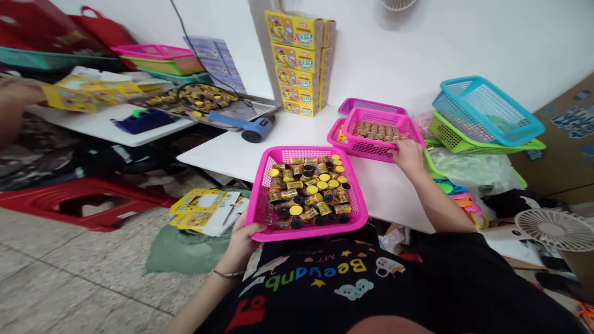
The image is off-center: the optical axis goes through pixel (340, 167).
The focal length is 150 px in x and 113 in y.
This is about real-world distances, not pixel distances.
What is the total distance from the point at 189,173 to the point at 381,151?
166.0cm

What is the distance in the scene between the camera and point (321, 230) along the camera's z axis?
1.039 ft

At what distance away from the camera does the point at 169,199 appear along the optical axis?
1067mm

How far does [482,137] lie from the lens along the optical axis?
47.9cm

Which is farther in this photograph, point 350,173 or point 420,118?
point 420,118

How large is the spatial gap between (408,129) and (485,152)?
29.3 centimetres

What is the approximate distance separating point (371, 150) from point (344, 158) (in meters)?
0.096

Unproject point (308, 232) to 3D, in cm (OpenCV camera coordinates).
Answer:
(-6.7, 18.3, 31.2)

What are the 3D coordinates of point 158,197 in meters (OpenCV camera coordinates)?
(-1.312, 0.287, 1.064)

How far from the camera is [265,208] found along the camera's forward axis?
0.362 m

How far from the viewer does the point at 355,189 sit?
0.408 meters

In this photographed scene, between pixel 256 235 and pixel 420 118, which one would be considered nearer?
pixel 256 235

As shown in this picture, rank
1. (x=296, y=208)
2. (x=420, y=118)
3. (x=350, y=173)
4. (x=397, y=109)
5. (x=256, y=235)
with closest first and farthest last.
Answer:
(x=256, y=235), (x=296, y=208), (x=350, y=173), (x=420, y=118), (x=397, y=109)

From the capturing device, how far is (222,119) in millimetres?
553

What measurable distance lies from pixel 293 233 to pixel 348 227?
0.117m

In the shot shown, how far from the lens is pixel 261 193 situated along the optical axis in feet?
1.212

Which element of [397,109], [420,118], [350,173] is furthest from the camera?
[397,109]

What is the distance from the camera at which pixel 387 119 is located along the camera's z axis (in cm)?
68.3

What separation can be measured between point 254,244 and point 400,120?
73.8 centimetres

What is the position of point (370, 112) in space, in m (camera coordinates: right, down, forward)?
(0.138, -0.331, 0.677)

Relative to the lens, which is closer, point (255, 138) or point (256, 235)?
point (256, 235)

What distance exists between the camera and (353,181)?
16.85 inches

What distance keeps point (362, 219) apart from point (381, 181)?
0.826ft
